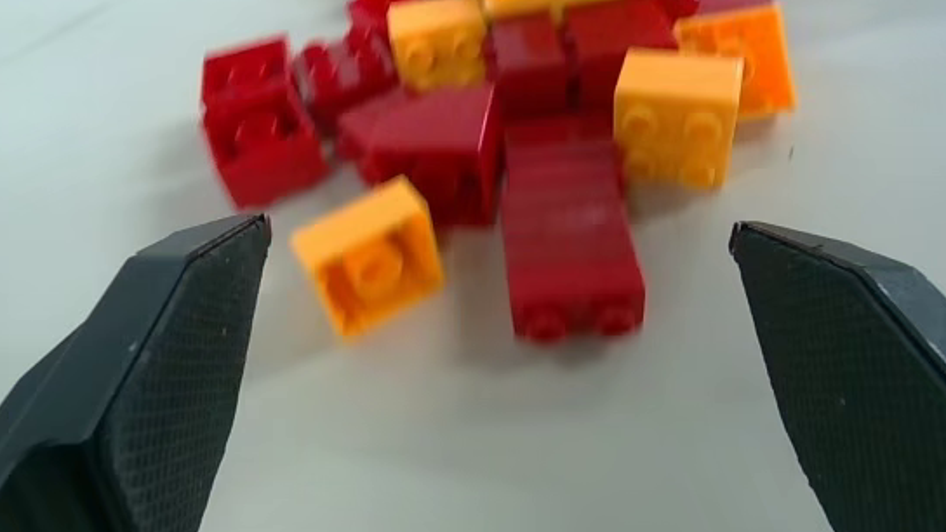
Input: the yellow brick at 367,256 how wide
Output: That'd be about 0.029 m.
